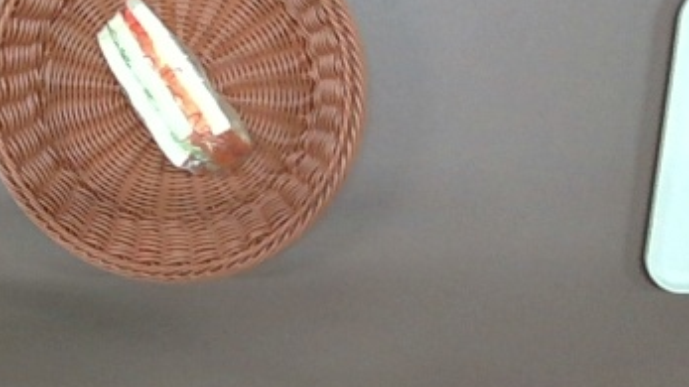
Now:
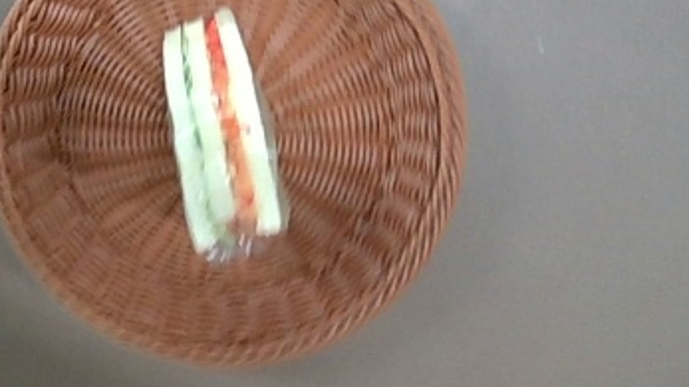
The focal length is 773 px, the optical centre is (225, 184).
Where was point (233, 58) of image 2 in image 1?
[150, 27]
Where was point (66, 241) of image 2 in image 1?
[94, 223]
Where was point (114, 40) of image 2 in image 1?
[64, 58]
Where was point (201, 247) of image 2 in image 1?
[180, 163]
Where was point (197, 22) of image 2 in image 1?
[116, 16]
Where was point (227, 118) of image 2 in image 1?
[162, 68]
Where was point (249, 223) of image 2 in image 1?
[205, 130]
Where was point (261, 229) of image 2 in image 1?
[216, 130]
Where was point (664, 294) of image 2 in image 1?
[572, 65]
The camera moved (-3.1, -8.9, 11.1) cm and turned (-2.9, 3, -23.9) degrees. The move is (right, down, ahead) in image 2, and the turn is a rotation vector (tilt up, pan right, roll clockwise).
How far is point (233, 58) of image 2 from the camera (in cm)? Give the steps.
Match in image 1: (150, 27)
Lens distortion: small
Corrected for the turn = (150, 27) rotated by (2.9, -3, 23.9) degrees = (188, -40)
Parallax in y = -40 - 58 = -98 px
Pixels from centre = -40 - 184 = -224 px
Depth = (focal length * move down - pixels from centre * move ahead) / parallax = (773 * (-8.9) - (-224) * 11.1) / (-98) = (-6879.7 - (-2486.4)) / (-98) = -4393.3 / (-98) = 44.8 cm
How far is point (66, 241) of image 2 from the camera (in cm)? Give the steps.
Match in image 1: (94, 223)
Lens distortion: small
Corrected for the turn = (94, 223) rotated by (2.9, -3, 23.9) degrees = (56, 120)
Parallax in y = 120 - 241 = -121 px
Pixels from centre = 120 - 184 = -64 px
Depth = (focal length * move down - pixels from centre * move ahead) / parallax = (773 * (-8.9) - (-64) * 11.1) / (-121) = (-6879.7 - (-710.4)) / (-121) = -6169.3 / (-121) = 51.0 cm
